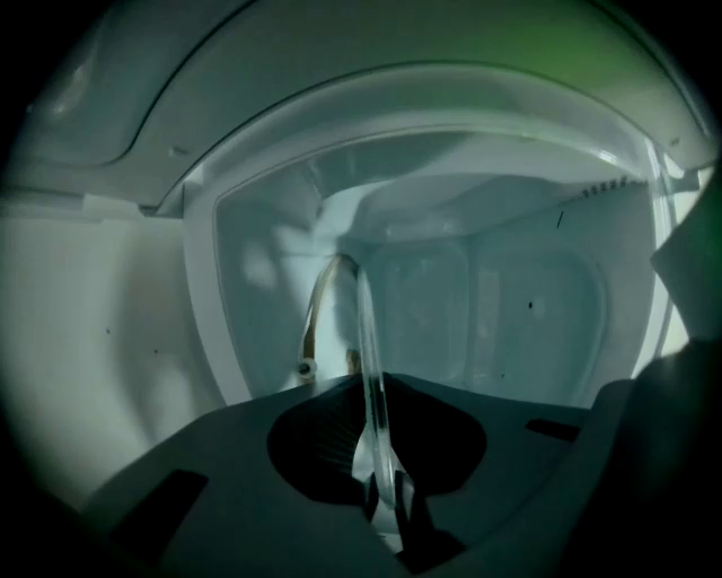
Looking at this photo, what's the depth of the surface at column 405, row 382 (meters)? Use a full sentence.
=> The surface at column 405, row 382 lies at roughly 0.081 meters from the camera.
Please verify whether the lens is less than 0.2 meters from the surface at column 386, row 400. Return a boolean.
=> true
